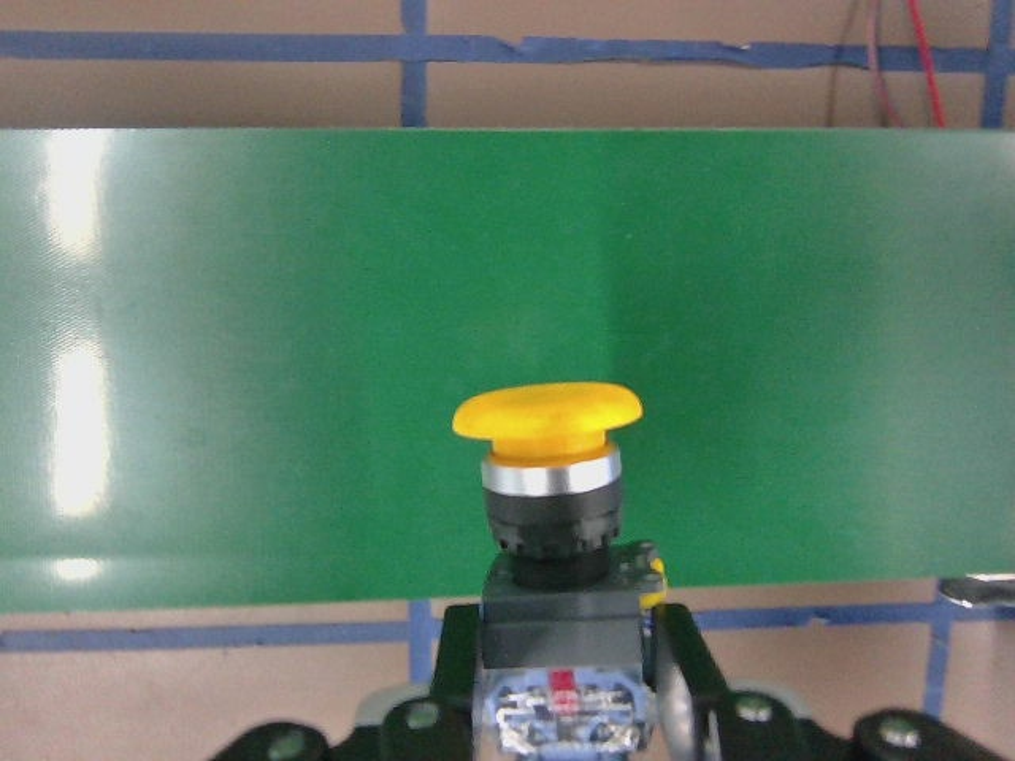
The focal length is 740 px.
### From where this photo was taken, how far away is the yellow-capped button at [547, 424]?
Looks like 149 millimeters.

